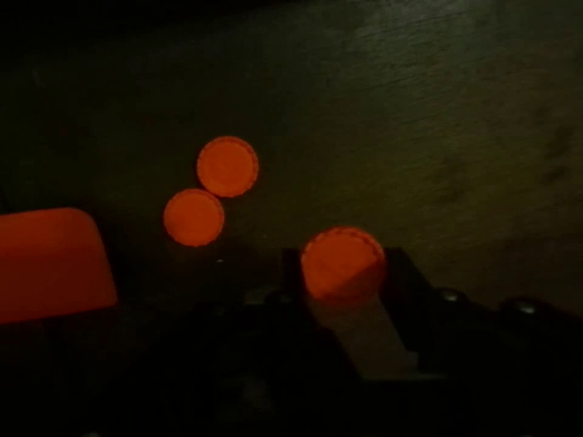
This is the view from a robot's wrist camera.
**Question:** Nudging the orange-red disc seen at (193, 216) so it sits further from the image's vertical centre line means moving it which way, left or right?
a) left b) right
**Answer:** a

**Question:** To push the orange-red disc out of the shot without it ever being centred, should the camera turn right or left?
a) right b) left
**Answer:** a

